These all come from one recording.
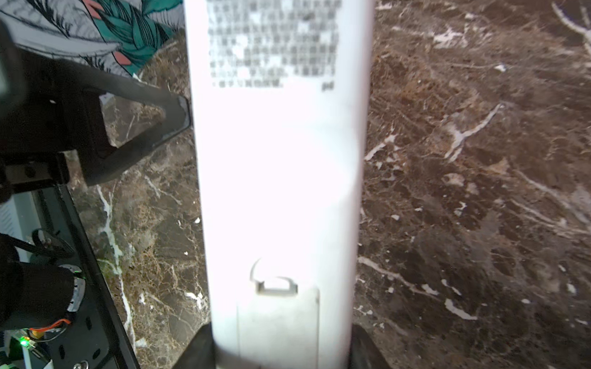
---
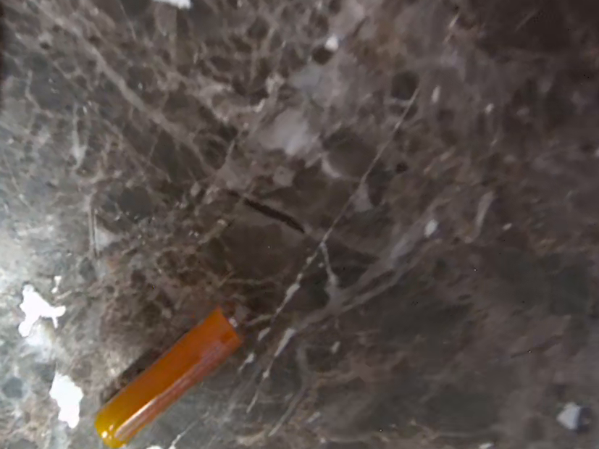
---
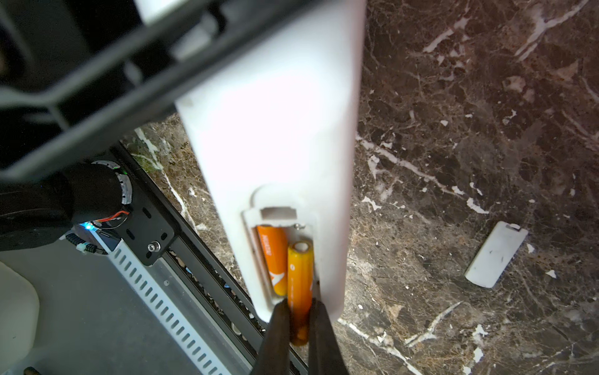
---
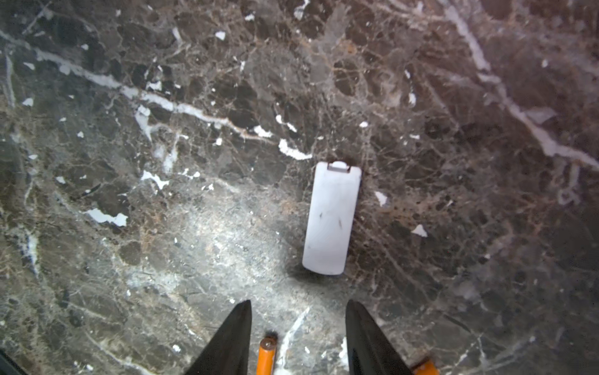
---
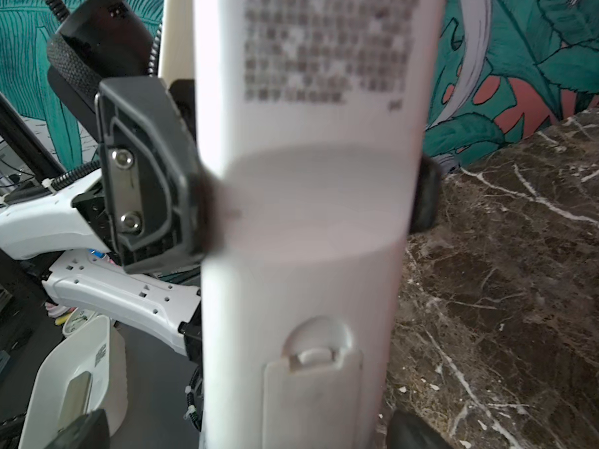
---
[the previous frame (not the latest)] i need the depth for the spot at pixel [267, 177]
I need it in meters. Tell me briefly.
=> About 0.130 meters from the camera.
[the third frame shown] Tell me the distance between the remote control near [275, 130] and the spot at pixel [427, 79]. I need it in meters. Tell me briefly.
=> approx 0.204 meters
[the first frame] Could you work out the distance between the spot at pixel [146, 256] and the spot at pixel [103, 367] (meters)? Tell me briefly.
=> About 0.113 meters, straight-line.
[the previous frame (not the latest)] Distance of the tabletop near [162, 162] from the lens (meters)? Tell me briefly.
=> Estimated at 0.138 meters.
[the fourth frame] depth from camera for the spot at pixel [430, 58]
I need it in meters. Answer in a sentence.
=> It's about 0.116 meters away.
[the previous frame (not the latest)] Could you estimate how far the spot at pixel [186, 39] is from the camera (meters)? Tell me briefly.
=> Roughly 0.131 meters from the viewpoint.
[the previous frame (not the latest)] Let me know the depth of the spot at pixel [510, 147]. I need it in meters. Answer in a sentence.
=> The depth is 0.114 meters.
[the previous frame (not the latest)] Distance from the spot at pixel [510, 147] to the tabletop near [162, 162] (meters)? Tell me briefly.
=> Somewhere around 0.206 meters.
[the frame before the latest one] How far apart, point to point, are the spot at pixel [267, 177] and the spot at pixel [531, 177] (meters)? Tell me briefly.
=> Close to 0.147 meters.
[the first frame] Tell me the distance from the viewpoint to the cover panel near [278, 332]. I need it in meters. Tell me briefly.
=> Roughly 0.069 meters.
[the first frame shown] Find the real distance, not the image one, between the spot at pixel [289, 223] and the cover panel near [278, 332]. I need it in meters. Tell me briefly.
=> ~0.032 meters
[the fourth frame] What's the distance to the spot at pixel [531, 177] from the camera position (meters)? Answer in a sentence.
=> The depth is 0.113 meters.
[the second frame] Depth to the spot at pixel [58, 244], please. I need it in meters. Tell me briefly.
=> Maybe 0.112 meters.
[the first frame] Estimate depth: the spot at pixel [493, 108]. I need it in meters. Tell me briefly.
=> Somewhere near 0.244 meters.
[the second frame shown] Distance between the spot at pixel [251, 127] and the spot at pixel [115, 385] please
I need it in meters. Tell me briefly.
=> Somewhere around 0.073 meters.
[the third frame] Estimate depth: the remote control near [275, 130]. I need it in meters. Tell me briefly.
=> Somewhere near 0.054 meters.
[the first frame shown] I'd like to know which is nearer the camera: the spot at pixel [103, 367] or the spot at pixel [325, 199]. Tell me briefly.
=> Should be the spot at pixel [325, 199].
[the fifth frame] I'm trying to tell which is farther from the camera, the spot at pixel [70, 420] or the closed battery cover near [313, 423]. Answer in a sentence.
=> The spot at pixel [70, 420] is deeper.
